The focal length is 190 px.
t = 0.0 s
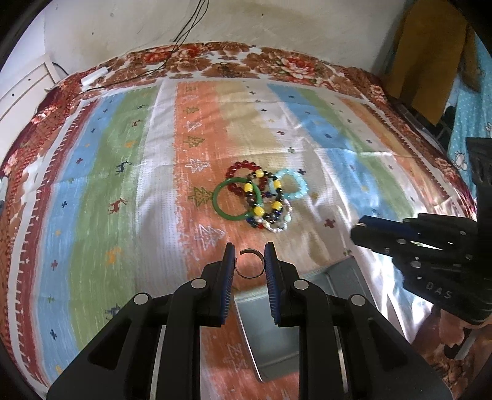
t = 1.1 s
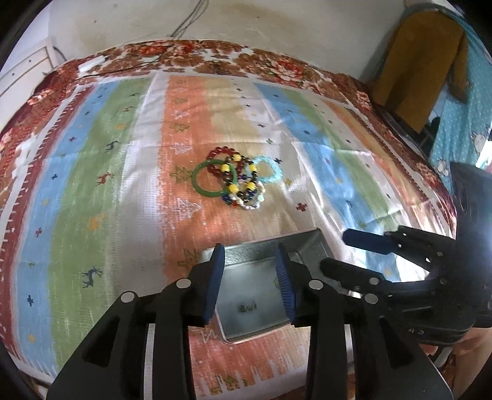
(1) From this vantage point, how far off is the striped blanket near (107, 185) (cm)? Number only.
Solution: 23.9
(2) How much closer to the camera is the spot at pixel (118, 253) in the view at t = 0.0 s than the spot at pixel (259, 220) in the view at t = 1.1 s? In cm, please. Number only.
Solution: 8.0
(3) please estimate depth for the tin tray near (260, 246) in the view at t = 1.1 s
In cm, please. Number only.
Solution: 19.9
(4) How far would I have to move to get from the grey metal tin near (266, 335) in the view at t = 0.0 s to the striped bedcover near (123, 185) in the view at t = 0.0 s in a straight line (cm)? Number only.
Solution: 30.8
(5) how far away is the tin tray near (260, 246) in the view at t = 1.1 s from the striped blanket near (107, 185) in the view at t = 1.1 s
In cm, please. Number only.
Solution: 25.3
